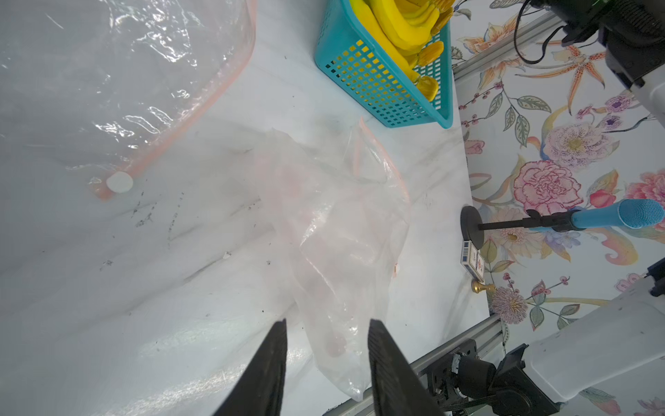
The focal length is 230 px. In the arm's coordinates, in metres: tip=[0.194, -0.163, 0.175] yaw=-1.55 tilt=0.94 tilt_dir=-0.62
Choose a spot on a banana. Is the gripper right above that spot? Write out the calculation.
Banana: pixel (370, 20)
Spot straight below the gripper: (218, 294)
Offset right in the image ≈ 0.149 m
Offset up in the image ≈ 0.340 m
Image right, in the arm's axes = (cos(yaw), sin(yaw)) = (cos(-1.55), sin(-1.55)) = (0.021, -1.000)
Image up, in the arm's axes = (-sin(yaw), cos(yaw)) = (1.000, 0.021)
Move = offset right × image right + offset up × image up = 0.149 × (0.021, -1.000) + 0.340 × (1.000, 0.021) = (0.343, -0.142) m
New position = tip + move = (0.194, -0.163) + (0.343, -0.142) = (0.537, -0.305) m
Length of the move = √(0.343² + (-0.142)²) = 0.371 m
Lined up (within 0.02 m)? 0.371 ≥ 0.02, so no
